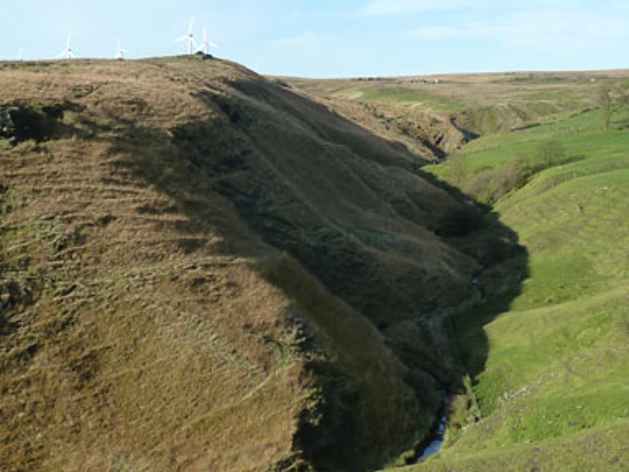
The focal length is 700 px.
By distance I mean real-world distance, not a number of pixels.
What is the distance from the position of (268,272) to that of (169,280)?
10404mm

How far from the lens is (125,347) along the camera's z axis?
182 feet

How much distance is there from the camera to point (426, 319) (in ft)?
254

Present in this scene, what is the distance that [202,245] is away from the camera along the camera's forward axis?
219 ft

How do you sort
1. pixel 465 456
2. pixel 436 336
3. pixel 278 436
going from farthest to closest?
pixel 436 336 > pixel 278 436 > pixel 465 456

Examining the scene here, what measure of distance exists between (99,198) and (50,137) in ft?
36.6

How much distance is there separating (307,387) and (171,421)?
1070cm

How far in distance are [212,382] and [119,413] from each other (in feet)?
23.9

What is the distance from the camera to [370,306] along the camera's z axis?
254ft

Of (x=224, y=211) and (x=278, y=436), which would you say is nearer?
(x=278, y=436)

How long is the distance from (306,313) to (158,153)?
2646cm

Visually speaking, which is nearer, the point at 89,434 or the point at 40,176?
the point at 89,434

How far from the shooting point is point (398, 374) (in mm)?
64265

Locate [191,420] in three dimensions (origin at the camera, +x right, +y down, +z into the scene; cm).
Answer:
(-911, 1353, 5195)

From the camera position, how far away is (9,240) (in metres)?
60.5

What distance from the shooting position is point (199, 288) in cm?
6143

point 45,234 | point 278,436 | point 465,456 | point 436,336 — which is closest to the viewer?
point 465,456

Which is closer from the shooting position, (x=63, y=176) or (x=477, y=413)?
(x=477, y=413)

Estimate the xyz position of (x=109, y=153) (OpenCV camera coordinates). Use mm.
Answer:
(-21572, -8596, 73334)

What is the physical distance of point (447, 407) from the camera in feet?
205

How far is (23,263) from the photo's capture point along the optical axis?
59.0 m

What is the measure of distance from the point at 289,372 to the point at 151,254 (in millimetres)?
17252

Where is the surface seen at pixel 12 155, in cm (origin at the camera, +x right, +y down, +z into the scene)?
(-2995, -795, 6908)
